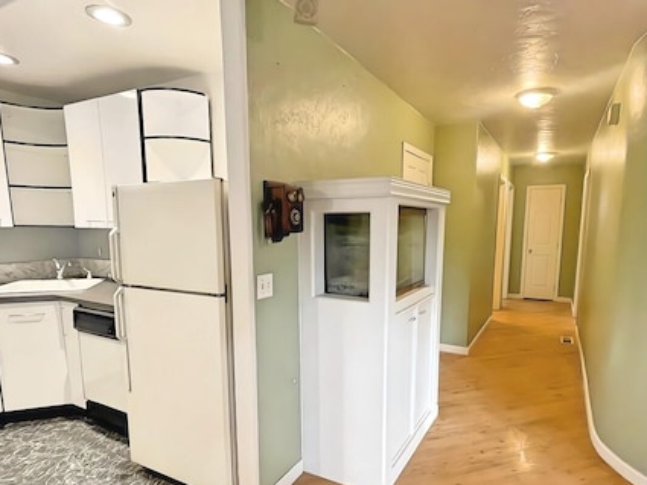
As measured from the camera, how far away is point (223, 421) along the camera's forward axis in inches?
74.9

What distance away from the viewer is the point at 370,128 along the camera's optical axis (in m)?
3.03

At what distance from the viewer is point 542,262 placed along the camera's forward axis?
23.2ft

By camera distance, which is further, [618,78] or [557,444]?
[618,78]

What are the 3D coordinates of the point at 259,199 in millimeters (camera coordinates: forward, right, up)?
(1867, -285, 184)

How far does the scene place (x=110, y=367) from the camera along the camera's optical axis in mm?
2632

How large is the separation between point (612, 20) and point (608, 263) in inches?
63.1

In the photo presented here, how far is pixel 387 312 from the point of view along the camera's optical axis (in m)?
1.90

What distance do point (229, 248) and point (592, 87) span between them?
3.12 metres

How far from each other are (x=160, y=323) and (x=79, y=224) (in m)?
1.71

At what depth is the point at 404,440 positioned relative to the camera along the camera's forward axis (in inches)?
87.7

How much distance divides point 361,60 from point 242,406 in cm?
230

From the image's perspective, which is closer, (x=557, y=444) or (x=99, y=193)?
(x=557, y=444)

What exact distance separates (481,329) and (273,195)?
416cm

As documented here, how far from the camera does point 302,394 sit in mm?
2183

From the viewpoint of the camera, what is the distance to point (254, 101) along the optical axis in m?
1.85

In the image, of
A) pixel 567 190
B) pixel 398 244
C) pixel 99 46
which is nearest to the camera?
pixel 398 244

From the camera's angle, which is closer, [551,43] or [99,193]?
[551,43]

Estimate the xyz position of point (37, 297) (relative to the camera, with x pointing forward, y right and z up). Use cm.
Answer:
(287, -198, -41)

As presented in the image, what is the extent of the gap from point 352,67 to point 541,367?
10.9ft

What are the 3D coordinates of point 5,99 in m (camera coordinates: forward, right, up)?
(3.47, -2.52, 1.11)

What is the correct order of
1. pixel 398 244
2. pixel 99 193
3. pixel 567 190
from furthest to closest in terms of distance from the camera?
pixel 567 190, pixel 99 193, pixel 398 244

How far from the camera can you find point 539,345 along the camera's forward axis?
4369 mm
